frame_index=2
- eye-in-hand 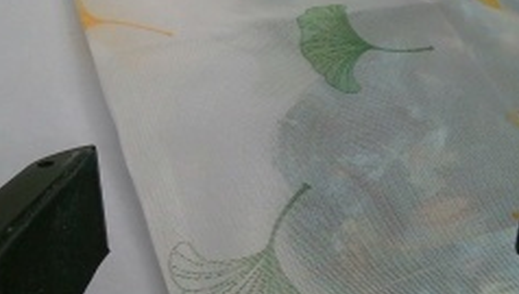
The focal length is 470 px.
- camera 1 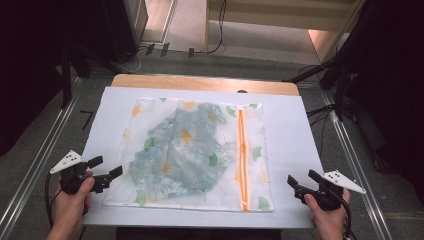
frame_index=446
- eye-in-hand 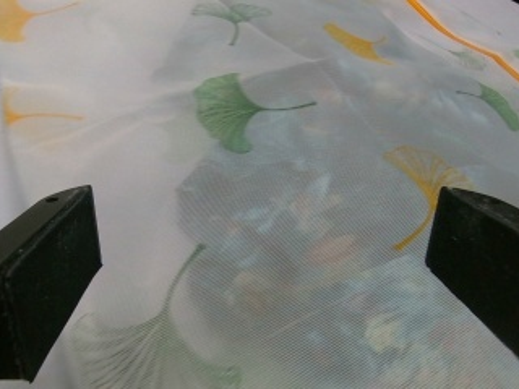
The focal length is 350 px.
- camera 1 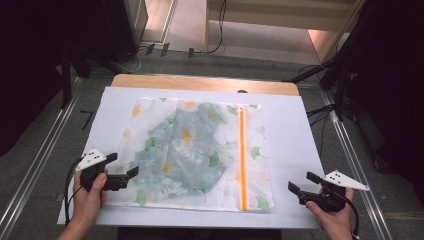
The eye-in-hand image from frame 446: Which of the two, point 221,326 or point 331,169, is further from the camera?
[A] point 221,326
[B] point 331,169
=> B
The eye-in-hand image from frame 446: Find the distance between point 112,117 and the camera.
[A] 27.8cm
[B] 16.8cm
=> B
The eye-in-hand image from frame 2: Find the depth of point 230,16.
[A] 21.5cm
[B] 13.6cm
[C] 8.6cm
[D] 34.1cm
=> A
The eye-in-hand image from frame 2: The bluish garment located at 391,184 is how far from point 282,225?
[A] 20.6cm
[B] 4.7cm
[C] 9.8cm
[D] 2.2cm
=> B
